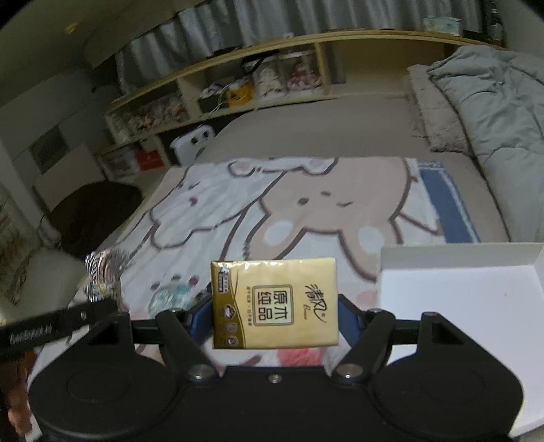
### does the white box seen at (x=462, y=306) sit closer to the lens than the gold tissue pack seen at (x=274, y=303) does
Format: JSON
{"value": false}

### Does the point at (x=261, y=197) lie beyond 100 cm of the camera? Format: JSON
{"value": false}

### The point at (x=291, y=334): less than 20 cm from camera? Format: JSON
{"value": true}

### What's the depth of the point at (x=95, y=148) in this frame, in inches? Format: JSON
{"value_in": 58.1}

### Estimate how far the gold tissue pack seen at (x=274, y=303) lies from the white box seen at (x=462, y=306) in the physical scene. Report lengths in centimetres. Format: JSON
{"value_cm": 31.0}

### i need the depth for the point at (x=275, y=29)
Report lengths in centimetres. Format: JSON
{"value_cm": 99.4}

